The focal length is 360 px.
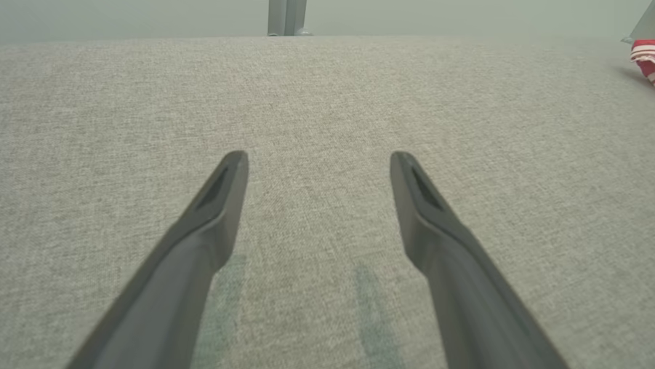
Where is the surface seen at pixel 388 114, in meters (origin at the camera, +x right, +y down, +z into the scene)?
(0.035, -0.040, 0.202)

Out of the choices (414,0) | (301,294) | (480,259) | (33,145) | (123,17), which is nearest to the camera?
(480,259)

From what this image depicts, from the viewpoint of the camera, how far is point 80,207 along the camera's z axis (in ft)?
0.41

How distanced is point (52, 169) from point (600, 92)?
36.7cm

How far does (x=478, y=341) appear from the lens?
6.6 centimetres

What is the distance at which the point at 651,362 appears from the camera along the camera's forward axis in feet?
0.41

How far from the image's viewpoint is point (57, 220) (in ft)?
0.39

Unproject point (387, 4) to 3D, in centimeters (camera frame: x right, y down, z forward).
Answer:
(10.8, -32.1, 61.3)

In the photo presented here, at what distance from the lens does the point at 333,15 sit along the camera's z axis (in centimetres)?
59.1

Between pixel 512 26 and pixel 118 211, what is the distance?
0.85m

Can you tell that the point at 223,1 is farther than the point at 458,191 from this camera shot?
Yes

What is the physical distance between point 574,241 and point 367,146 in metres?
0.10

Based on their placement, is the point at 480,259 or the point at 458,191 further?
the point at 458,191

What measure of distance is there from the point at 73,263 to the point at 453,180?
15.4cm

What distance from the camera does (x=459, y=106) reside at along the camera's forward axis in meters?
0.22

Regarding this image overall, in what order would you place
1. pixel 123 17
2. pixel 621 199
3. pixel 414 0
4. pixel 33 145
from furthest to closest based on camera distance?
pixel 414 0 > pixel 123 17 > pixel 621 199 > pixel 33 145

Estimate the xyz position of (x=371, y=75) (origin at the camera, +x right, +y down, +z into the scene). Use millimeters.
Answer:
(30, -73, 237)

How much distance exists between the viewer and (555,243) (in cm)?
15.4

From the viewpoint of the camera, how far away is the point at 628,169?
20.3 centimetres

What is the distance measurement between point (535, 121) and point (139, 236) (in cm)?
22.7

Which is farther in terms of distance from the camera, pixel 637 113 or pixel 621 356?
pixel 637 113

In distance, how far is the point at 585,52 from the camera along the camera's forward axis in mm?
366

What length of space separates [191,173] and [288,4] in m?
0.49
